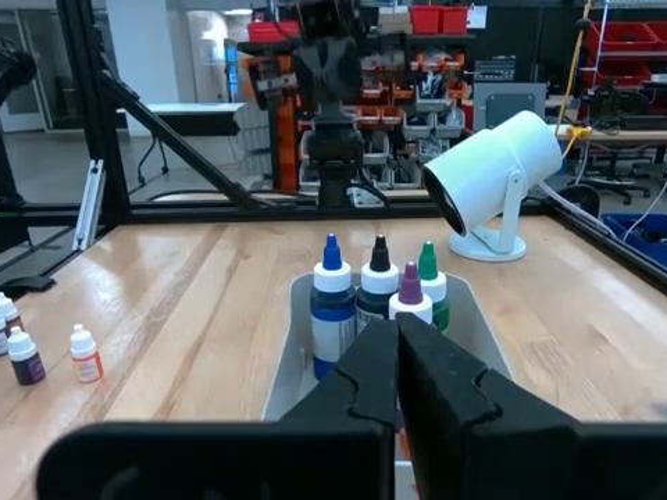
The point at (263, 303) is at a depth of 496 millimeters.
The point at (613, 228) and the point at (657, 28) differ in depth, and the closer of them is the point at (613, 228).
In this image, the depth of the point at (204, 313) is roughly 479 millimeters.
Seen from the camera, the point at (349, 370) lies at a depth of 74 millimeters.
The point at (656, 346) appears at a camera distance of 394 millimeters.
The point at (489, 371) appears at a camera distance of 73 millimeters.
Straight-line distance, the point at (613, 228) to the point at (656, 346): 2536 millimeters.
